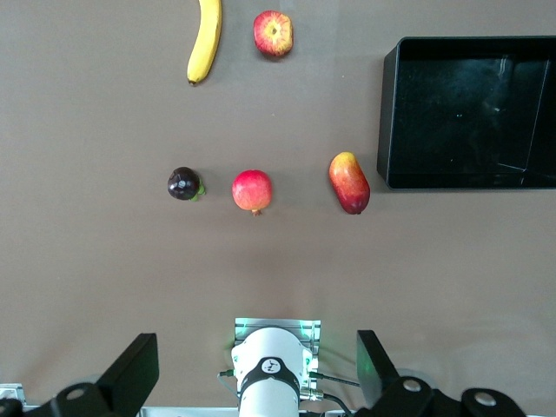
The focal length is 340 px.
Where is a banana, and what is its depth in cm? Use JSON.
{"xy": [203, 52], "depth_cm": 57.8}
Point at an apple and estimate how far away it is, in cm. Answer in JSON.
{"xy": [273, 29], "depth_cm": 54.4}
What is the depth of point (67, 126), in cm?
64.4
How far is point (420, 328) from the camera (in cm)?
77.8
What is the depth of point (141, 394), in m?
0.133
